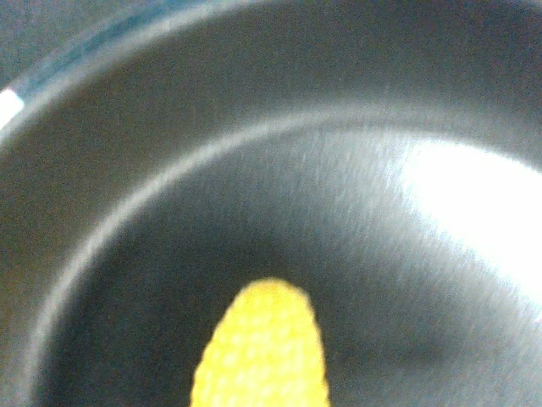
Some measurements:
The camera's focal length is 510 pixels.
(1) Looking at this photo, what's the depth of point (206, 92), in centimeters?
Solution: 11.7 centimeters.
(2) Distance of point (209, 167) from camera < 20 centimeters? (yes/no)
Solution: Yes.
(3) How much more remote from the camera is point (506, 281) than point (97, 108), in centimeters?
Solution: 2.5 centimeters.
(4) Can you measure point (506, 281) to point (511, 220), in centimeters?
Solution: 1.6 centimeters.
